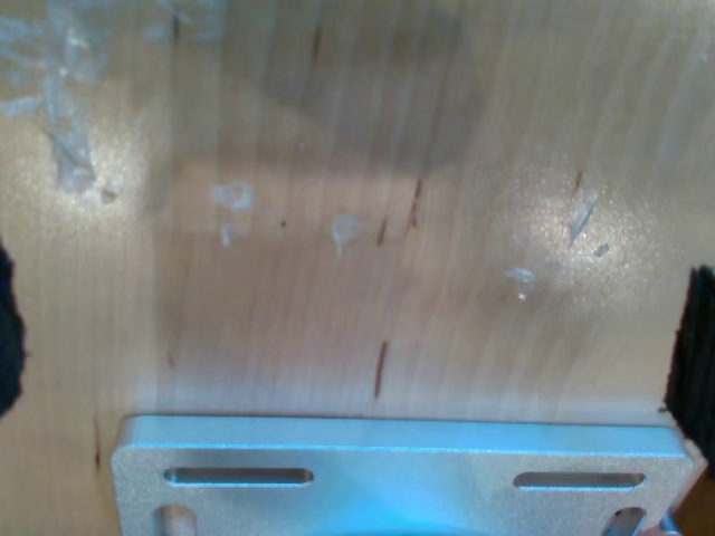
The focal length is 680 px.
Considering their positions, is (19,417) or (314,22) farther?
(19,417)

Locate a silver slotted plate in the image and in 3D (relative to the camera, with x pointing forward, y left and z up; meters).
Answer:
(392, 475), at (0.138, -0.005, -0.042)

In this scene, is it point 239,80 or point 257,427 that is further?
point 257,427

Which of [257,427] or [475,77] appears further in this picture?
[257,427]

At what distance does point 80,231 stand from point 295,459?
0.194ft

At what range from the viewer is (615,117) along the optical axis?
98mm

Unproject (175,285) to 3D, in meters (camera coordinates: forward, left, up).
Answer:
(0.111, 0.031, -0.003)

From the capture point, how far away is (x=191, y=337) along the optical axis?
119 millimetres

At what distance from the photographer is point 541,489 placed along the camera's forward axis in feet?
0.478

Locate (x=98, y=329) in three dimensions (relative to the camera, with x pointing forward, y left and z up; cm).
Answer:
(11.7, 4.5, -1.1)

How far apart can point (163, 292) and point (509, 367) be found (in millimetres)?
64

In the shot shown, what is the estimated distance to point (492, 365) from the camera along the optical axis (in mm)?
128

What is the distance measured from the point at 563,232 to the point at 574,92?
2.4 cm

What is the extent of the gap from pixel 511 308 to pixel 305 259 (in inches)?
1.48

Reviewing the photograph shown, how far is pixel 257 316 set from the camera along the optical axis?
117 mm

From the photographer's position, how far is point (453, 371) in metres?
0.128

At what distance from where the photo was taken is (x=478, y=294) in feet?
0.383

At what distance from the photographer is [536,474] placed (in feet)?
0.484
